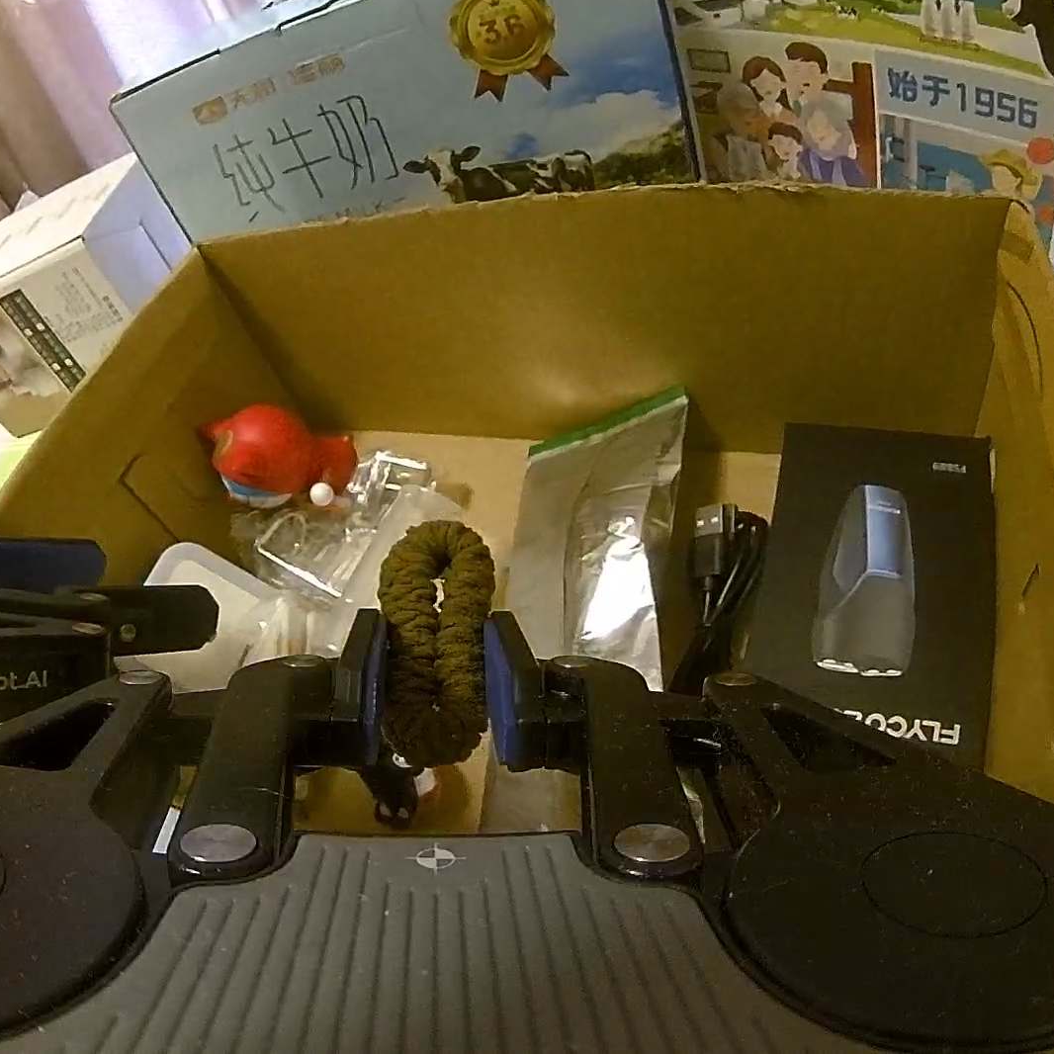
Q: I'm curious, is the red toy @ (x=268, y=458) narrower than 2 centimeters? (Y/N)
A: N
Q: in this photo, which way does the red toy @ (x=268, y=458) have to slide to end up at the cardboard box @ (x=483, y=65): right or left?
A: right
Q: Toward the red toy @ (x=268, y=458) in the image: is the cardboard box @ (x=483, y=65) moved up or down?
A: down
